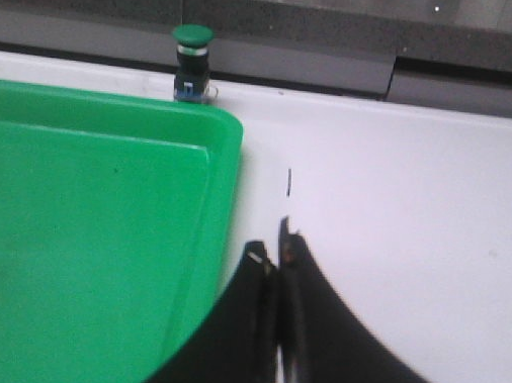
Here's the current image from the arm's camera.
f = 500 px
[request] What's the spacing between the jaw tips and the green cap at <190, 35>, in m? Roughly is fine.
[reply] About 0.36 m.
